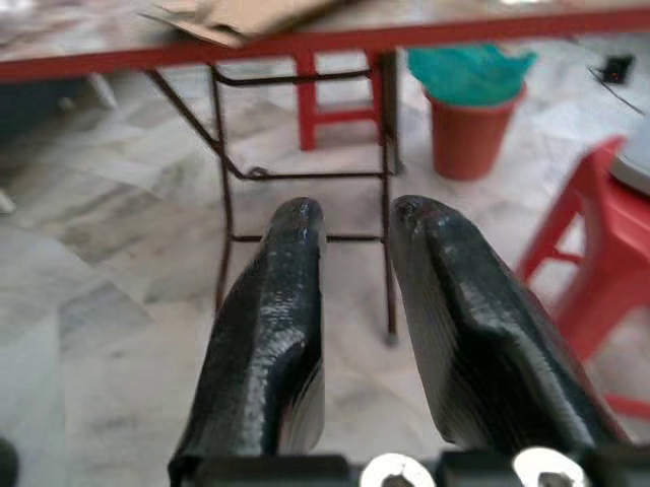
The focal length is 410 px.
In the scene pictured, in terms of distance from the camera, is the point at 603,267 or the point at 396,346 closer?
the point at 603,267

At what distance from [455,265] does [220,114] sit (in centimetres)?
92.6

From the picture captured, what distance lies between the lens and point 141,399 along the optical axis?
0.89 metres

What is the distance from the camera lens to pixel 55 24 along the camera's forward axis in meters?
0.42

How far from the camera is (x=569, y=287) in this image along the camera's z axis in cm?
61.0

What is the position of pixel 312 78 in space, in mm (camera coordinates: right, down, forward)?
(-24, -334, 854)

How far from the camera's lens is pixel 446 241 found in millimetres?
69

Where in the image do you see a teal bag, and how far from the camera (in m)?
(470, 77), 0.951 m

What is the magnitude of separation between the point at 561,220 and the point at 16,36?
824mm

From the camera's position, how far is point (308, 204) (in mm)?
90

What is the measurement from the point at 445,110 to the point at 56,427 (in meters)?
1.14

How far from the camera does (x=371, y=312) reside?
3.176ft

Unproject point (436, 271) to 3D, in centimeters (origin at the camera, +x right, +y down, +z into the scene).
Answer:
(1.8, 0.5, 6.7)

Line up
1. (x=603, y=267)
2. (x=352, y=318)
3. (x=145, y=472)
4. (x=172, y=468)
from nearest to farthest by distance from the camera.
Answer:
(x=172, y=468)
(x=603, y=267)
(x=145, y=472)
(x=352, y=318)

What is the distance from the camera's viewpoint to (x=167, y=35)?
0.36 meters

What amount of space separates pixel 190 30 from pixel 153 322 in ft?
2.79

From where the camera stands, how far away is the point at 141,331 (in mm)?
1006

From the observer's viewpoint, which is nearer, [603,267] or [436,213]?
[436,213]
